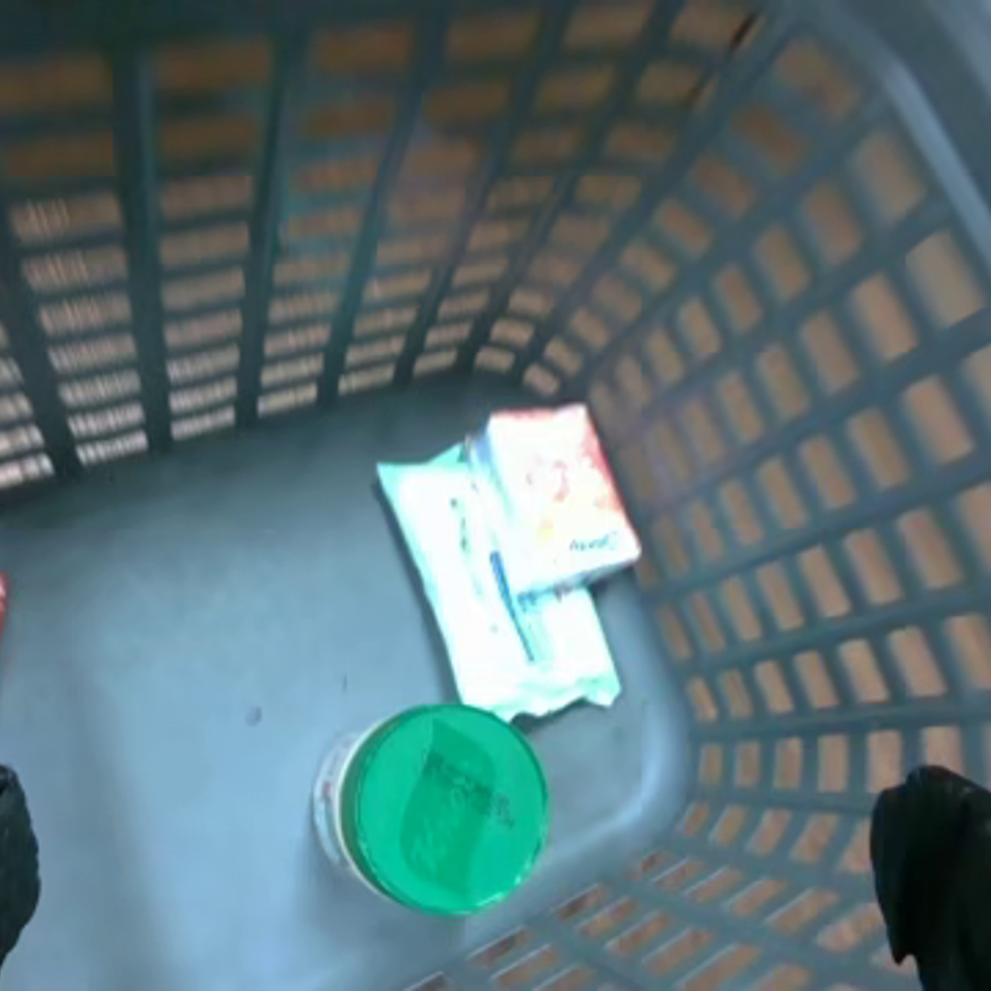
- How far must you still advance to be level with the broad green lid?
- 14.6 cm
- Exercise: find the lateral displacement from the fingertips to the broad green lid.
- left 0.7 cm
